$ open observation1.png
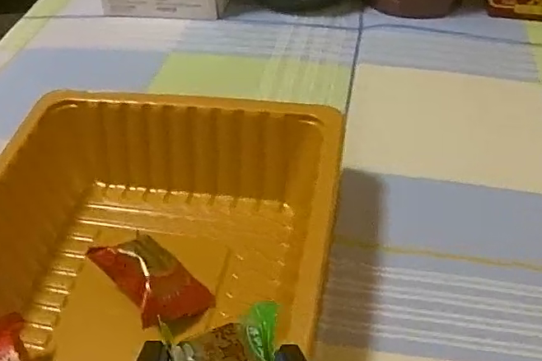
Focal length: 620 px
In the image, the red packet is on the left.
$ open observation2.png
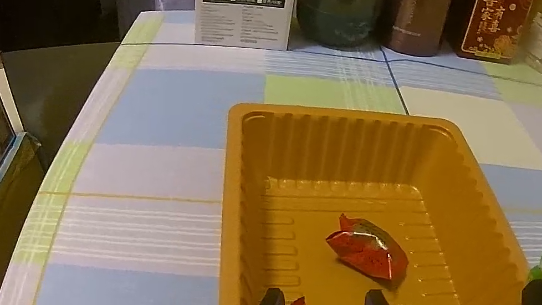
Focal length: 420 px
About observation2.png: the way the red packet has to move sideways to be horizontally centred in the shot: left.
